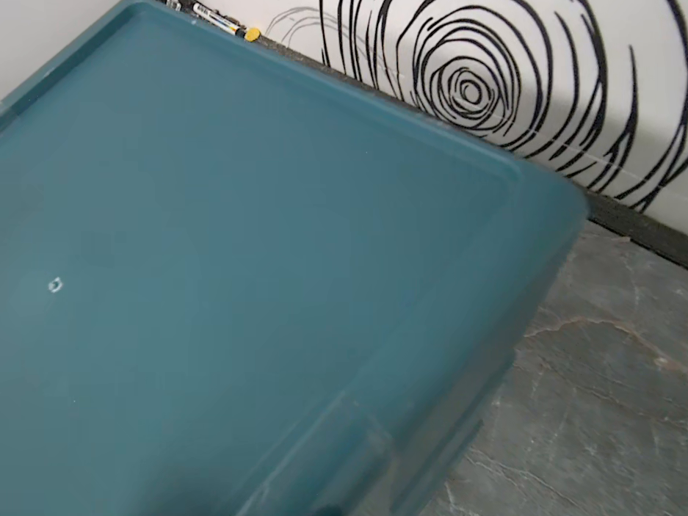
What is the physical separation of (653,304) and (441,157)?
0.266 m

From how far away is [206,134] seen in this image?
0.535ft

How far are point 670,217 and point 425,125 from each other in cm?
31.9

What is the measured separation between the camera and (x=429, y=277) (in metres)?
0.131

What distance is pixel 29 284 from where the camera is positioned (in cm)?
13.8

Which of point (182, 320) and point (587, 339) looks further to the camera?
point (587, 339)

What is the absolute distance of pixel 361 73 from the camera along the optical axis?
0.513 m

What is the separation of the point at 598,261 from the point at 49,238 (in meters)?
0.343

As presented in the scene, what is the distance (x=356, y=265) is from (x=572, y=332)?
0.257 meters

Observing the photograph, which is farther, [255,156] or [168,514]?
[255,156]

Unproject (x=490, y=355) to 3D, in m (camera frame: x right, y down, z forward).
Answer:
(0.032, 0.021, 0.125)

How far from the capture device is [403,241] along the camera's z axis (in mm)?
136

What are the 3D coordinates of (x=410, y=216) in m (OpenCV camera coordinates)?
(0.016, -0.010, 0.140)

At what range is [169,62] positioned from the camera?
7.26 inches

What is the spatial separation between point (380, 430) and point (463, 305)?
0.104 feet

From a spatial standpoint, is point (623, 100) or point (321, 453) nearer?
point (321, 453)

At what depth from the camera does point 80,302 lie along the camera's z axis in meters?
0.134

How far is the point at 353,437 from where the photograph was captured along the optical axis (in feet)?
0.325

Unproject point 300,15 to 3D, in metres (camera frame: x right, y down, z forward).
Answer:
(-0.049, -0.233, 0.520)

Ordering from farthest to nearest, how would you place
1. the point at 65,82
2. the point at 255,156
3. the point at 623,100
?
1. the point at 623,100
2. the point at 65,82
3. the point at 255,156

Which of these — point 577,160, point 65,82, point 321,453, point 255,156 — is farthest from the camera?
point 577,160

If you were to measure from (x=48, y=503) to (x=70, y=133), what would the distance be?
0.407ft

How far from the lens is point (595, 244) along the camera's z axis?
0.382 m
